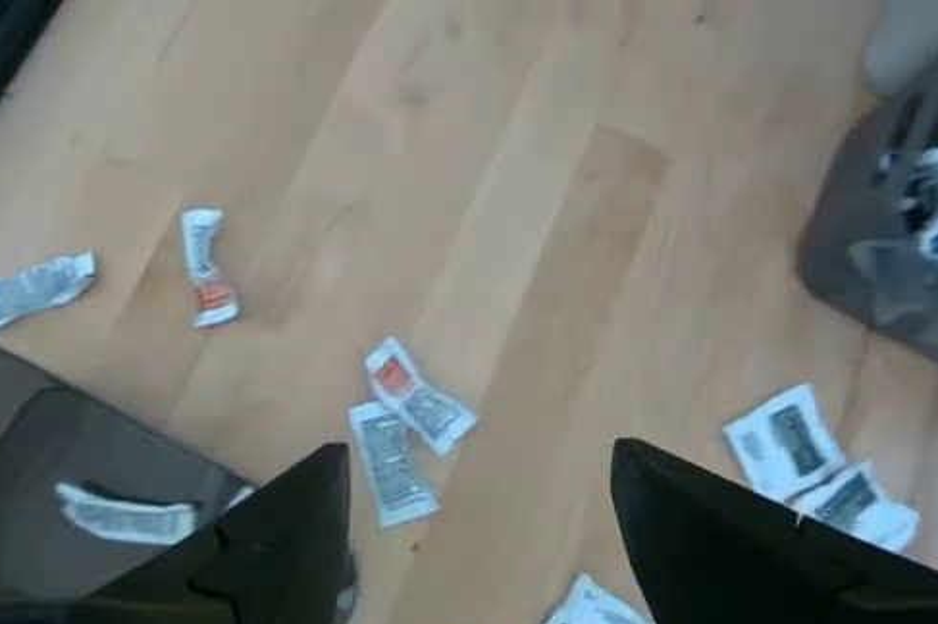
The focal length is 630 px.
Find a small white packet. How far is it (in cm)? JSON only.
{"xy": [428, 411], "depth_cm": 31.7}
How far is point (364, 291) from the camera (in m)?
0.33
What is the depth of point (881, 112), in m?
0.34
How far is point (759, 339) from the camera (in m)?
0.34
